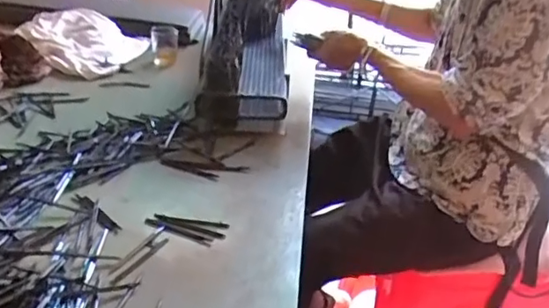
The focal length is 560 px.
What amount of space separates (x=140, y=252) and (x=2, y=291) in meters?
0.152

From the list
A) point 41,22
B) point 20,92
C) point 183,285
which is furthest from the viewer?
point 41,22

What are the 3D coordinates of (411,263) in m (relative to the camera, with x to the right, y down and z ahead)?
(0.223, 0.178, 0.902)

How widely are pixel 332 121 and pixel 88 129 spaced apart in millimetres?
1676

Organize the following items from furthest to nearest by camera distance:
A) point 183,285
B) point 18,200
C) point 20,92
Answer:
point 20,92, point 18,200, point 183,285

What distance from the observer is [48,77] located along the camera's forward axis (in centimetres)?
109.8

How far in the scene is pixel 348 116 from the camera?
8.212ft

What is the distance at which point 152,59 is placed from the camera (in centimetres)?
126.3

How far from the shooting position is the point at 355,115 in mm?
2507

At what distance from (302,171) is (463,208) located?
0.853 feet

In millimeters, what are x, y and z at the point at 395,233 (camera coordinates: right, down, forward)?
(193, 128, 891)

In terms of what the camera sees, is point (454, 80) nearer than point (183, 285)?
No

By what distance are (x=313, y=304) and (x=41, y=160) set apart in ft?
2.014

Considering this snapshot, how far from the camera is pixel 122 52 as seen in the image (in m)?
1.278

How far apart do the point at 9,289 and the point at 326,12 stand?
872mm

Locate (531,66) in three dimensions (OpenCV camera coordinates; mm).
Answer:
(344, -117, 738)

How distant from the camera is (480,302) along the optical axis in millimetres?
948

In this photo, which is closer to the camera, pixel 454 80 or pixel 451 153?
pixel 454 80

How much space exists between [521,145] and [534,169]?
50mm

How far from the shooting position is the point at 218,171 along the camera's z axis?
2.797 ft

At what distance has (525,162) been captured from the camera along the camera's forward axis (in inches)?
33.76

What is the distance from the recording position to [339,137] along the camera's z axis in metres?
1.092

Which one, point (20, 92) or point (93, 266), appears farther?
point (20, 92)
